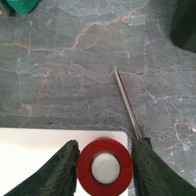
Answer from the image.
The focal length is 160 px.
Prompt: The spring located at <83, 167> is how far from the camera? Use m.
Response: It's about 0.08 m away.

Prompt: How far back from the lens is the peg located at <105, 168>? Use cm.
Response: 7 cm.

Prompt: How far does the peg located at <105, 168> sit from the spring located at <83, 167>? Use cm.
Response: Around 1 cm.

